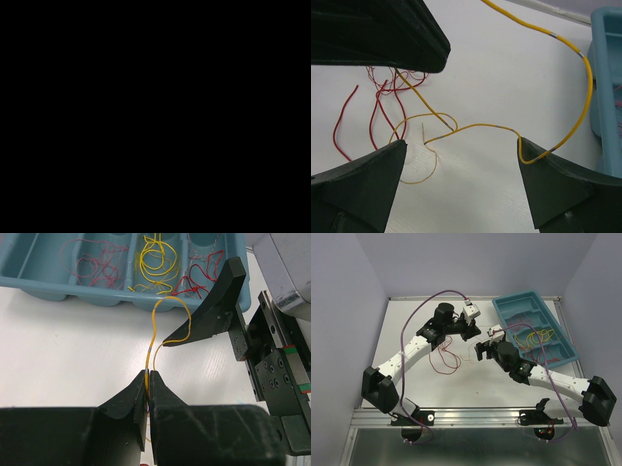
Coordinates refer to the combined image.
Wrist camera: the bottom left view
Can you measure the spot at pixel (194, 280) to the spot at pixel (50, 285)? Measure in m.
0.334 m
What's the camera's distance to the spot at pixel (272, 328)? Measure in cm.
13.6 cm
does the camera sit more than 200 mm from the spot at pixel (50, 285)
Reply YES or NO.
YES
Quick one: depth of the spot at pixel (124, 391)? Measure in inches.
3.9 in
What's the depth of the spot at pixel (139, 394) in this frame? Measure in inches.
3.7 in
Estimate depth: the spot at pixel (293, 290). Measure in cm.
8.3 cm
